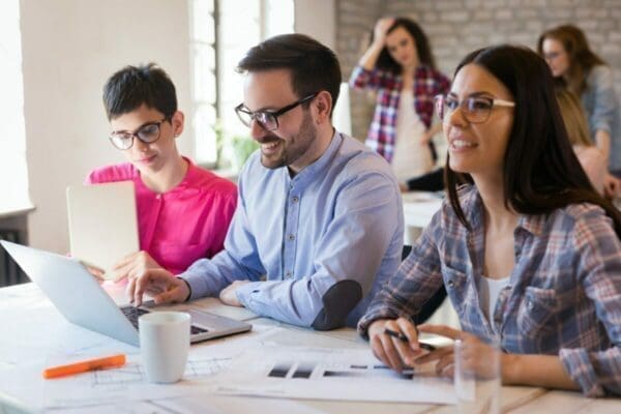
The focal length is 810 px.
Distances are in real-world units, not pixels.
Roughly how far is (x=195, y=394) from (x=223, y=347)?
0.84 ft

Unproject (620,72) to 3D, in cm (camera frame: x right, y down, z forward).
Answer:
(218, -94, 571)

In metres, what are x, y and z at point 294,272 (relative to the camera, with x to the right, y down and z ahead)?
(-0.04, 0.16, 2.01)

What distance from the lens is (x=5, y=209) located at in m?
3.57

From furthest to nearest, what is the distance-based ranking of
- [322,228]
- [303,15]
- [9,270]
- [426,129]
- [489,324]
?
[303,15], [426,129], [9,270], [322,228], [489,324]

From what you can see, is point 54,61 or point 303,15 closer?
point 54,61

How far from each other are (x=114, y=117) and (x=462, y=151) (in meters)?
1.10

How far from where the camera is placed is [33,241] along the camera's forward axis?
371 cm

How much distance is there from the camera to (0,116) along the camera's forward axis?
359cm

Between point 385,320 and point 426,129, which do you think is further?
point 426,129

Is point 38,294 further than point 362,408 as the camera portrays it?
Yes

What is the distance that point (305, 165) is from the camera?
6.62 ft

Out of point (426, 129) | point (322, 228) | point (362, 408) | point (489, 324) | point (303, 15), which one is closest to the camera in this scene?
point (362, 408)

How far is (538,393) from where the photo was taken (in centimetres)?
130

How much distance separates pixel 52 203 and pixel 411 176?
6.56ft

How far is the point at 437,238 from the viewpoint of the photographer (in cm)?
166

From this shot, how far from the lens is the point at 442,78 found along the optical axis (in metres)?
4.65

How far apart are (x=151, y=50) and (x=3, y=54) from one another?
0.94 meters

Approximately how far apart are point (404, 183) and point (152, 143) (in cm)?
189

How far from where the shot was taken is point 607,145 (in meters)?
4.27

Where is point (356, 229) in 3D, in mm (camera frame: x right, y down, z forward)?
(103, 50, 1824)

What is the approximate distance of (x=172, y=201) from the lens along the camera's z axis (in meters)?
2.29

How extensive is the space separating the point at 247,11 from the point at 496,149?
13.6ft
